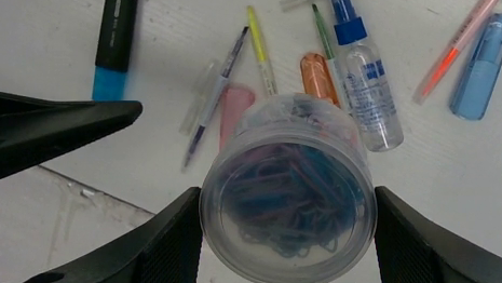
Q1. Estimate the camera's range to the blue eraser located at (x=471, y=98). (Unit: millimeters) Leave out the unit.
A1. 339

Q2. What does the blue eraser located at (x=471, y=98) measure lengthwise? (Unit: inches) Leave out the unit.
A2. 3

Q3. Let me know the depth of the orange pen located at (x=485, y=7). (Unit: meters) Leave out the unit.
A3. 0.32

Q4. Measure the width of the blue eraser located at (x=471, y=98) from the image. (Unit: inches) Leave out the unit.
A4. 1

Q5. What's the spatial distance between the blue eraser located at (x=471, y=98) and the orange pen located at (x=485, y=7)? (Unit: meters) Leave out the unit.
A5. 0.07

